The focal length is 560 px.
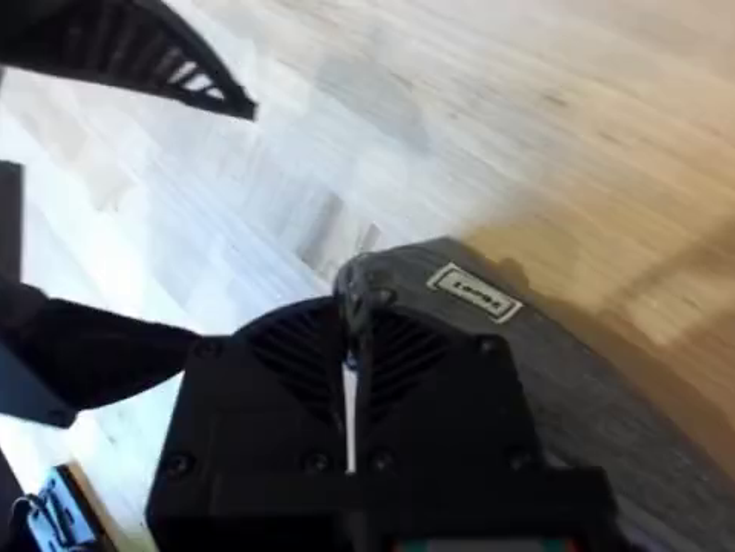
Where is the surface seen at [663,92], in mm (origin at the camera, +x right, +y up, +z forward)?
(127, 79, 244)

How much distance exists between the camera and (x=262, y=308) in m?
0.363

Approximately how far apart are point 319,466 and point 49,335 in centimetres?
16.0

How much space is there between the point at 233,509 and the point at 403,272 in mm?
155

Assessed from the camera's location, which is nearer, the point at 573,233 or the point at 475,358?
the point at 475,358

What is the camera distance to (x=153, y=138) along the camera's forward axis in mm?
420

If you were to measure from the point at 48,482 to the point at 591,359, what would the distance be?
1.510 ft

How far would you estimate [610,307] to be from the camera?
256 millimetres

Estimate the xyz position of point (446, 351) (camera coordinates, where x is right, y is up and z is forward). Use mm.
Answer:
(20, -20, 146)

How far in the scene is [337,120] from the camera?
333mm

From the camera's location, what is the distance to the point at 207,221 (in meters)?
0.390

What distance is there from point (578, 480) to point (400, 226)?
0.217m

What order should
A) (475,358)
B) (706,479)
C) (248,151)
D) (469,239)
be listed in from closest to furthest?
(475,358) < (706,479) < (469,239) < (248,151)

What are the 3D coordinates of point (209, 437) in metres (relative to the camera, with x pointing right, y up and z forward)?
(-0.034, -0.034, 0.118)

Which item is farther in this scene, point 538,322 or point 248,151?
point 248,151

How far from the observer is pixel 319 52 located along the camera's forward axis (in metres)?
0.339

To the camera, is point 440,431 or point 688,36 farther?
point 688,36

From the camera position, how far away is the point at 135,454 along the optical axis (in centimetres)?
42.9

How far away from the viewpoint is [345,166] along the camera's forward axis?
329mm

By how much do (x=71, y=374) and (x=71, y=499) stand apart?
0.302 metres

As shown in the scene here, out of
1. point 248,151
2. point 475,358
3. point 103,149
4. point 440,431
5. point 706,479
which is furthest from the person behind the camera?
point 103,149

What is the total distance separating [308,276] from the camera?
34.3cm

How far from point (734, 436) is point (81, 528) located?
18.05 inches
